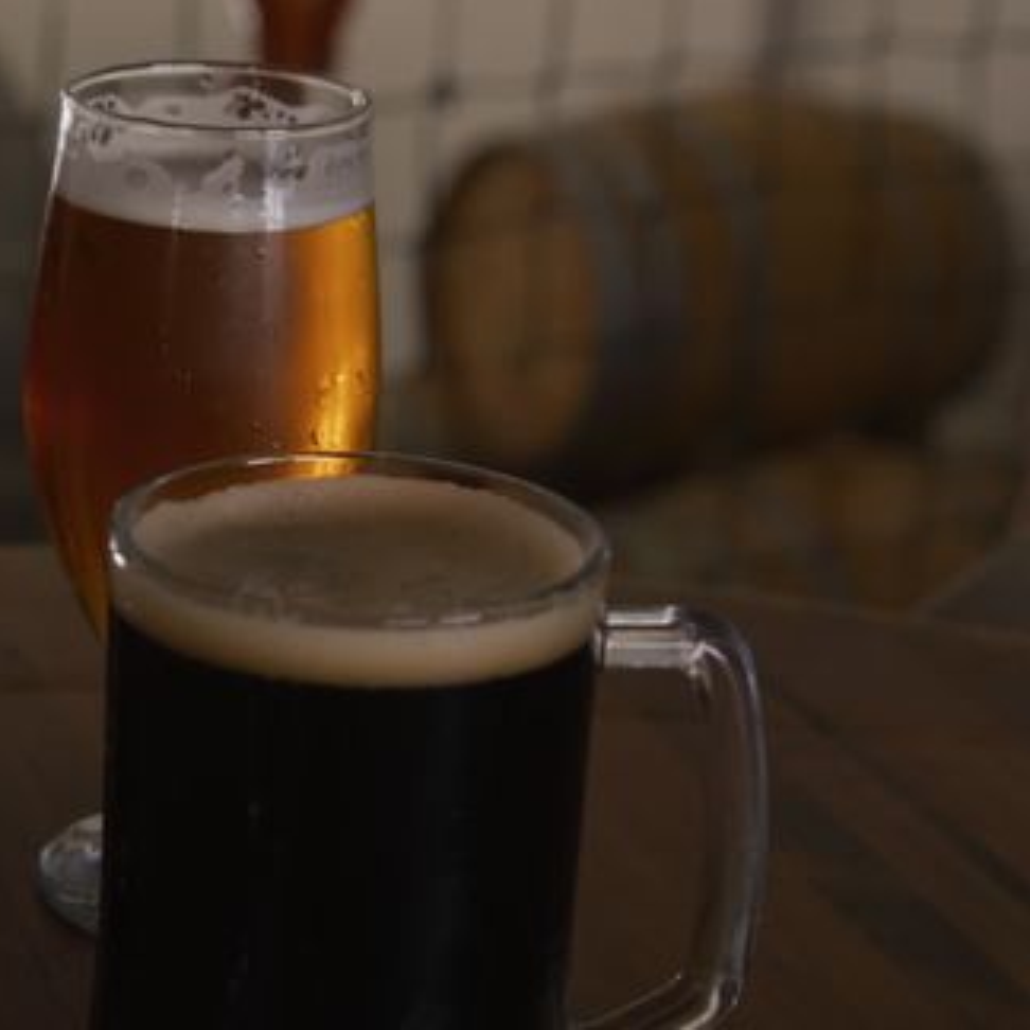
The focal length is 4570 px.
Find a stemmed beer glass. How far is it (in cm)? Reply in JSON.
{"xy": [195, 309], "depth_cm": 95.8}
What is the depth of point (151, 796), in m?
0.823
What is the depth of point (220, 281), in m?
0.959
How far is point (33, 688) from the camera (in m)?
1.115
